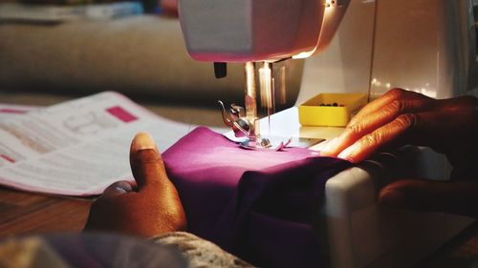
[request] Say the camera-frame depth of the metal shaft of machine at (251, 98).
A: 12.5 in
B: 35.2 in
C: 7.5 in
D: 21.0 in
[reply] B: 35.2 in
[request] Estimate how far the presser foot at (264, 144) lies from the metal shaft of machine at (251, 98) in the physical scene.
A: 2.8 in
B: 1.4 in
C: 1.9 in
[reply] B: 1.4 in
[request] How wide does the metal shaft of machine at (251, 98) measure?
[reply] 0.3 in
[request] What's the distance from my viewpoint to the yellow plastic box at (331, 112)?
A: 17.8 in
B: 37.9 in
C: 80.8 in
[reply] B: 37.9 in
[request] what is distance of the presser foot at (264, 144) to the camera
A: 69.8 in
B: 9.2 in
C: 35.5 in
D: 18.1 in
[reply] C: 35.5 in
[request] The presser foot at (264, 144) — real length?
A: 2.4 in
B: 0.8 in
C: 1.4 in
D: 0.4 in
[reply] C: 1.4 in
